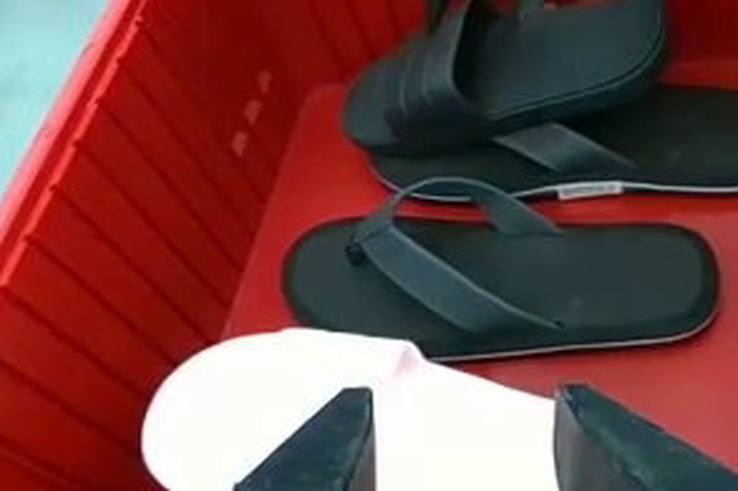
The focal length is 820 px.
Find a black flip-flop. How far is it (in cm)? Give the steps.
Location: (515, 285)
Opposite edges: (285, 269), (716, 269)
Size in pixels = 716 - 285 = 431 px
True size ≈ 29.2 cm
Depth = focal length · true size / size in pixels = 820 · 29.2 / 431 = 55.6 cm
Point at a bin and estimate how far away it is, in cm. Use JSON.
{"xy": [89, 275], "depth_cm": 48.1}
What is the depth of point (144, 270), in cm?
52.6
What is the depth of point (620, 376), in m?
0.490
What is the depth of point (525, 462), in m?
0.410
